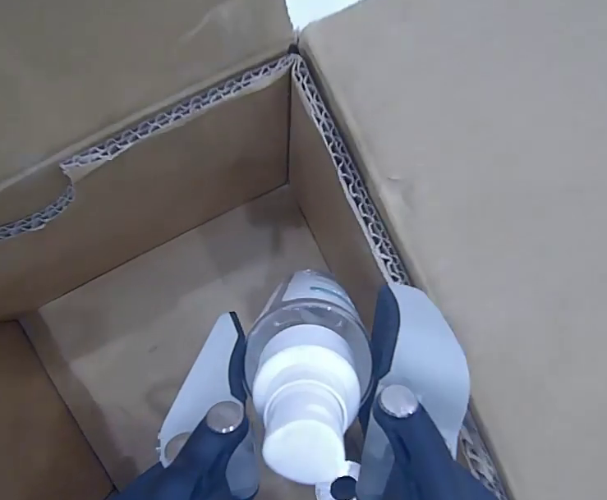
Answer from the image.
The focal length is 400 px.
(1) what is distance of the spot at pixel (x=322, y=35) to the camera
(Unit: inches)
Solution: 5
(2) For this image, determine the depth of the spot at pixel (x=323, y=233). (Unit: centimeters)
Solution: 24
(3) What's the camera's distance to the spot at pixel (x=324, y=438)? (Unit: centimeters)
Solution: 7
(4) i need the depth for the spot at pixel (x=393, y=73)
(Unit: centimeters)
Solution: 14
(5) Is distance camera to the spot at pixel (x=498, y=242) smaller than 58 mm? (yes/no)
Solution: no
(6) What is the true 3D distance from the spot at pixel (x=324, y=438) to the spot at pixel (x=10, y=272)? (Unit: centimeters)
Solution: 20
